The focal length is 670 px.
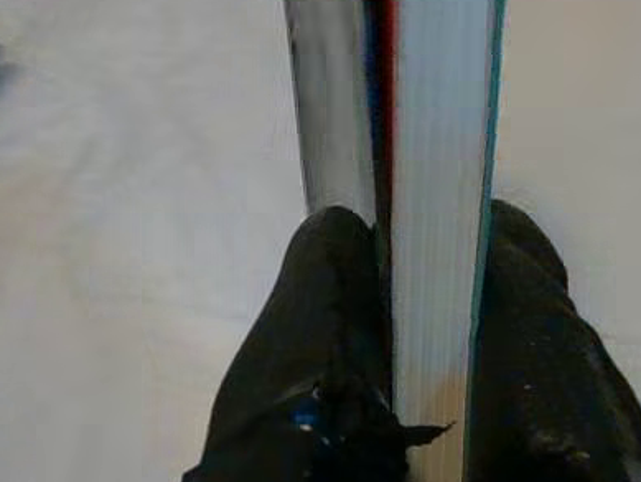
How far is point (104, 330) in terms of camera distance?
0.31 metres

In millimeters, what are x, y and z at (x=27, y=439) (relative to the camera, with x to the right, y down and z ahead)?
(-117, 79, 281)

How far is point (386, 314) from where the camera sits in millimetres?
70

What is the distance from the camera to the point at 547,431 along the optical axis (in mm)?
58

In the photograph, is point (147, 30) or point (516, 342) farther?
point (147, 30)

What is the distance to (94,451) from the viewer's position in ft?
0.90

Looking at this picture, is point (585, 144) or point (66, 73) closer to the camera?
point (585, 144)

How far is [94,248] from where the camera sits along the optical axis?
34.3 cm

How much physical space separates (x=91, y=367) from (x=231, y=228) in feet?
0.29

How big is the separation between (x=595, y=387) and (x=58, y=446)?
0.26 m

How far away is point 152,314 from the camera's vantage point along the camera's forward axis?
30.9 centimetres

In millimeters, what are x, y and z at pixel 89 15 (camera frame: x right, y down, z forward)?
(-180, -175, 517)

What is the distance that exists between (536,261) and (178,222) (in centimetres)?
28.5

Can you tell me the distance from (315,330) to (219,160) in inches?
12.34

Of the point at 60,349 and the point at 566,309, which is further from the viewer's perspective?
the point at 60,349

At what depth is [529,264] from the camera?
0.243ft

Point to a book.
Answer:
(394, 5)

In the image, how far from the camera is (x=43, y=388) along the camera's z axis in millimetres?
295
